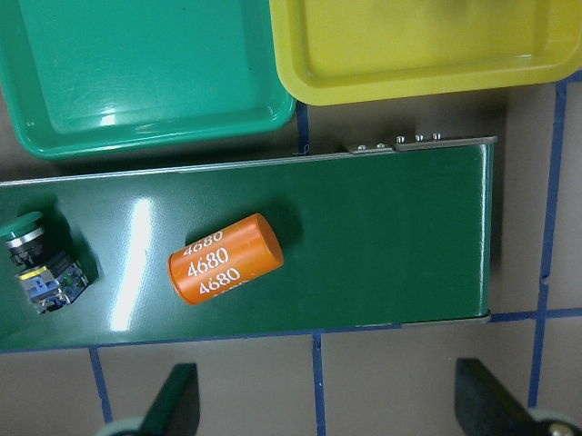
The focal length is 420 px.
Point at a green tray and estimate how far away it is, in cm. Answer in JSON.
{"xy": [383, 232], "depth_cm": 34.9}
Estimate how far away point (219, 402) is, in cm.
47.9
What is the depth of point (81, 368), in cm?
46.9
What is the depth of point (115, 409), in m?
0.484
